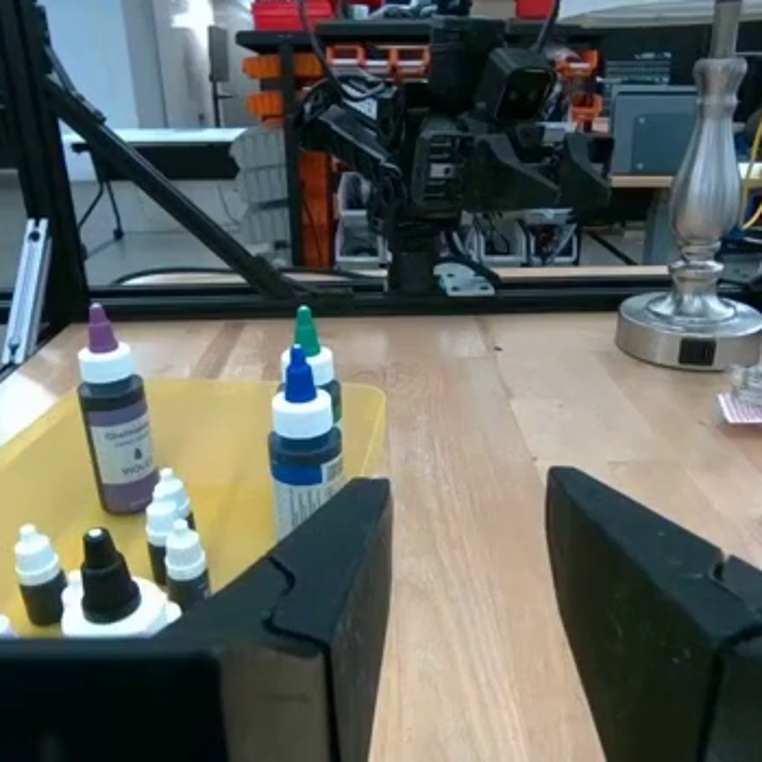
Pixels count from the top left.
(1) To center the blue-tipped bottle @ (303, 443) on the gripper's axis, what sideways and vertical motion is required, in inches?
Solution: 2 left; 3 down
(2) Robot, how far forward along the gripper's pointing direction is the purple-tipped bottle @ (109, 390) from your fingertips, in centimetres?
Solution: 25
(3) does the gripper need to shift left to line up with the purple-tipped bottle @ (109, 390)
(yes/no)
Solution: Yes.
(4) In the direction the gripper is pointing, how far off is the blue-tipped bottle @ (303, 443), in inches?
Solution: 6
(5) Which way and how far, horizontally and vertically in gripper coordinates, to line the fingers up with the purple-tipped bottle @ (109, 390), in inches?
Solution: 7 left; 3 down
